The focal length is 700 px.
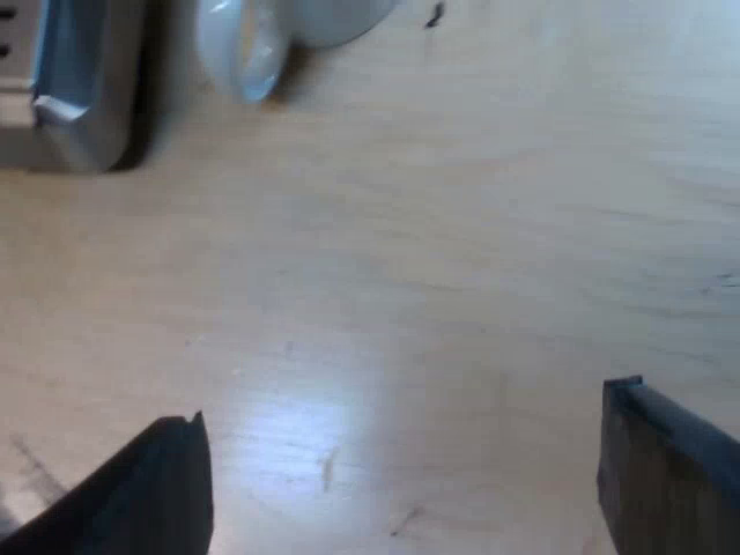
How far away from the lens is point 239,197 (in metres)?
0.33

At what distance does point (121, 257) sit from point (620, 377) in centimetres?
23.5

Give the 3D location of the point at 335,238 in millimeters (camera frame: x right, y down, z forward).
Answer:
(-21, -24, 329)

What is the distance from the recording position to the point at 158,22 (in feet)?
1.13

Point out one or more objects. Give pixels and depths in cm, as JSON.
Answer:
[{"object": "mug", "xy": [245, 52], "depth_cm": 29.2}, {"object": "wooden table", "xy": [289, 428], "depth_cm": 32.2}]

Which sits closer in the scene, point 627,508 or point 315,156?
point 627,508

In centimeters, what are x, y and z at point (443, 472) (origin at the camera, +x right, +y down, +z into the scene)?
(2.8, 8.1, 31.5)

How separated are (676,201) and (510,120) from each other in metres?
0.08

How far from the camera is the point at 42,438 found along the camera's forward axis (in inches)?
12.95

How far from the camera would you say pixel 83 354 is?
0.33m

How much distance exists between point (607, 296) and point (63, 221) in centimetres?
25.6

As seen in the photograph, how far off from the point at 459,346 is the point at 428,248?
4.7cm

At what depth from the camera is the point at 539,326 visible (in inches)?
12.56

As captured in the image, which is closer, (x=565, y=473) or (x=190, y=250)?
(x=565, y=473)

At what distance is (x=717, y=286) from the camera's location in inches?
12.43

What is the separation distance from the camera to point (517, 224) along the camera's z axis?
1.064ft

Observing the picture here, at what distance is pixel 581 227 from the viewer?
0.32 m
